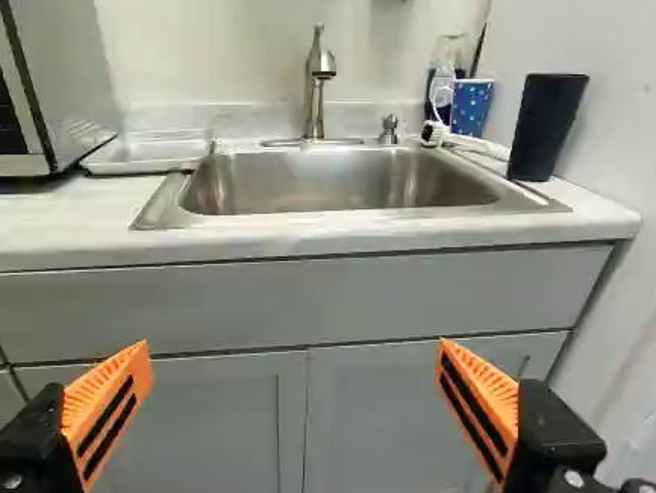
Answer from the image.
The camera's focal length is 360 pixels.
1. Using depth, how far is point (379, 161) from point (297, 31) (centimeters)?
37.7 cm
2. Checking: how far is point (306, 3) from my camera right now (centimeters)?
89.3 cm
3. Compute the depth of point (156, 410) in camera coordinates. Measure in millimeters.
544 mm
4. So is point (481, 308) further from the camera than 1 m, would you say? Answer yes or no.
no
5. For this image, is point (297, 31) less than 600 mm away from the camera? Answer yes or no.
no
